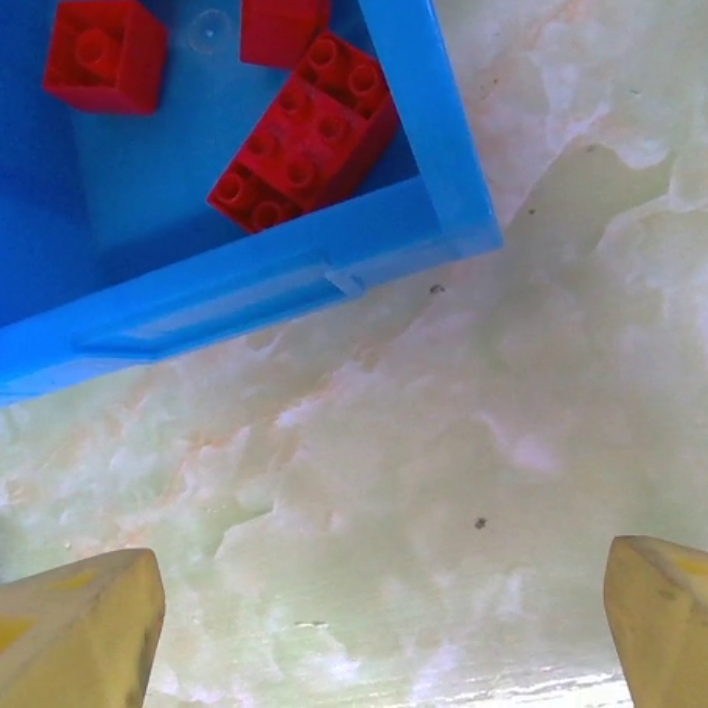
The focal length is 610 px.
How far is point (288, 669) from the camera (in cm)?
19.3
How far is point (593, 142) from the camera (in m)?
0.181
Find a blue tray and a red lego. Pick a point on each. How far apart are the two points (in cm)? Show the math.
Blue tray: pixel (53, 252), depth ≈ 19.9 cm
Red lego: pixel (109, 42), depth ≈ 20.1 cm
Difference in the image plane ≈ 7.3 cm
Depth difference = 20.1 - 19.9 = 0.2 cm
Straight-line distance = √(difference in the image plane² + depth difference²) = √(7.3² + 0.2²) = 7.3 cm
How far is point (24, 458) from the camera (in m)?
0.227
